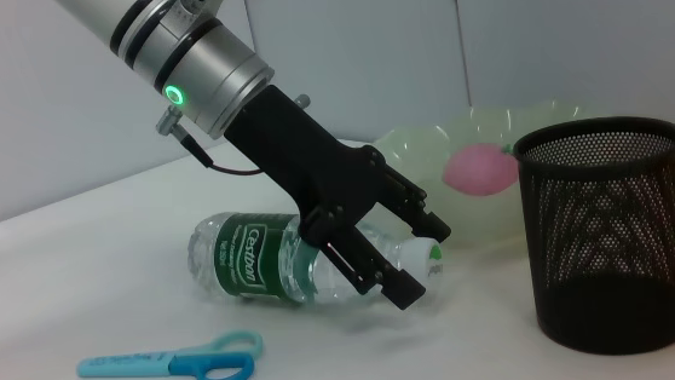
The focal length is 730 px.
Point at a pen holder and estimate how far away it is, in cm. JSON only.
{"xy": [595, 177], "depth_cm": 35.1}
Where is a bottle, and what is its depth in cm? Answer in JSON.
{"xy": [246, 255], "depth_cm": 49.3}
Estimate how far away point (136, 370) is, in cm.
45.5
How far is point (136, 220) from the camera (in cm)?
77.5
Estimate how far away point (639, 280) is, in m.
0.37
